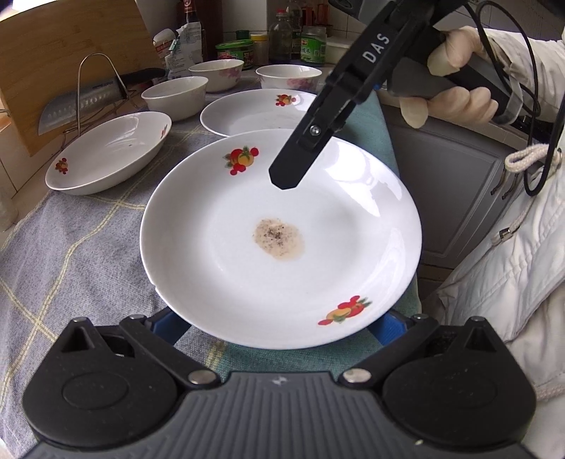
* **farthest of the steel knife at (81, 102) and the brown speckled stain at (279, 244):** steel knife
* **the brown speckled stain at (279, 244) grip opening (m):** 0.04
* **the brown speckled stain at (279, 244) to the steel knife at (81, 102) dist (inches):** 15
